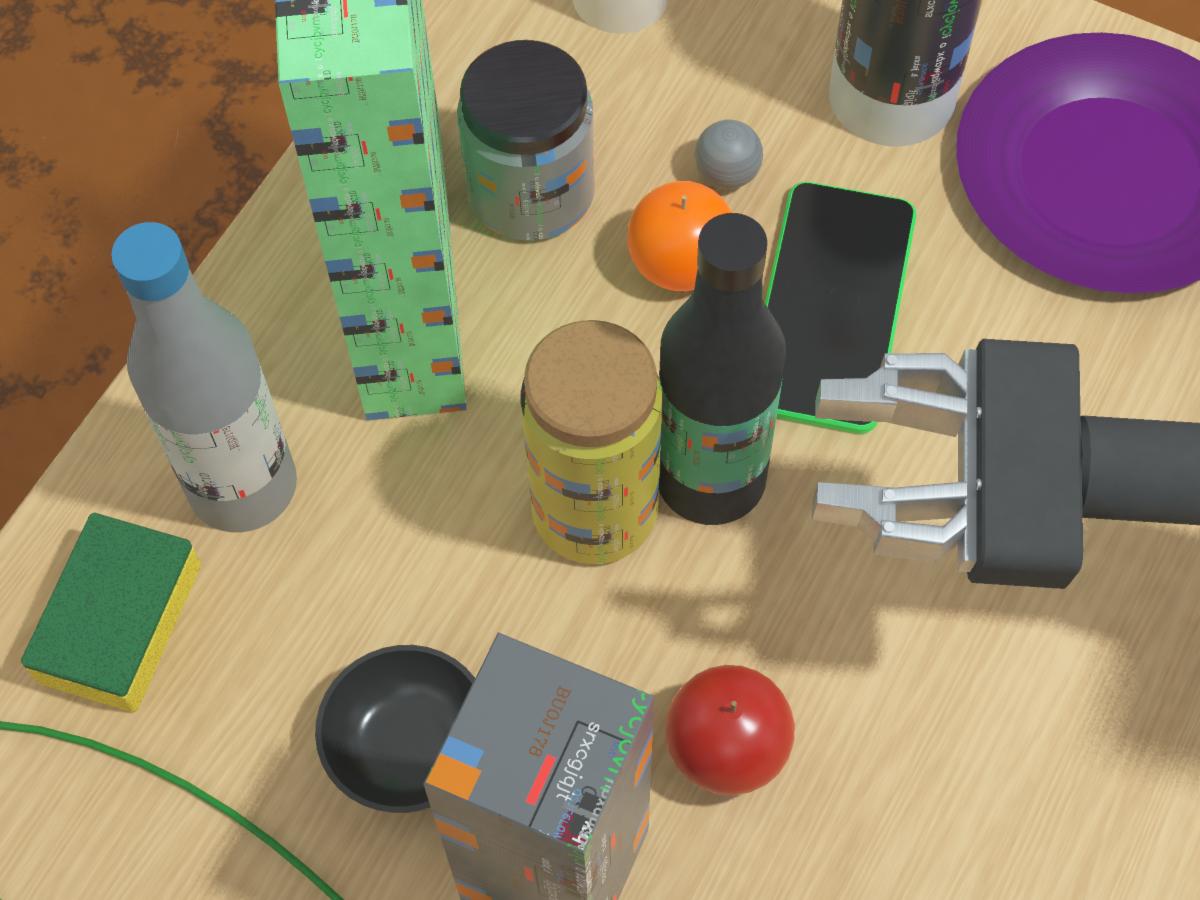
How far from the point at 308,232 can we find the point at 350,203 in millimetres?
249

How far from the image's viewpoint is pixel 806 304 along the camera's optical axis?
1.074 metres

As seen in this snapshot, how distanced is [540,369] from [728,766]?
0.209 meters

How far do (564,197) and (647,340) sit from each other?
0.303 feet

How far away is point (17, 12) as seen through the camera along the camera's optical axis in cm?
210.2

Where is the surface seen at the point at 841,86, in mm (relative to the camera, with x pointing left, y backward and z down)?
(-141, -1116, -212)

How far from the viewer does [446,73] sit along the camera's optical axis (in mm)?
1160

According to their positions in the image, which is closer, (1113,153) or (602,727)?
(602,727)

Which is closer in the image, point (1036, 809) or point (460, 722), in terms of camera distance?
point (460, 722)

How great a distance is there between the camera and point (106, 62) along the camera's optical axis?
2.070m

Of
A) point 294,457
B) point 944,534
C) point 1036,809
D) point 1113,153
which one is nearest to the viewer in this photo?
point 944,534

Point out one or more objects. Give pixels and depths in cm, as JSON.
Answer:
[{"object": "bottle", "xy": [202, 388], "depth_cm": 89.3}, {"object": "ball", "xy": [728, 154], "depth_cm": 108.7}]

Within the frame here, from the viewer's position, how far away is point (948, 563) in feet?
3.319

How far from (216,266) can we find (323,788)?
0.319 metres

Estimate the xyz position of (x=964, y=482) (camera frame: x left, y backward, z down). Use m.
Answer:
(-0.160, -0.840, 0.014)

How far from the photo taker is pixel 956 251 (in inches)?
43.25

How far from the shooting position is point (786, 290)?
1079mm

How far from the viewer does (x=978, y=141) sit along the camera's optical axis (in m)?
1.117
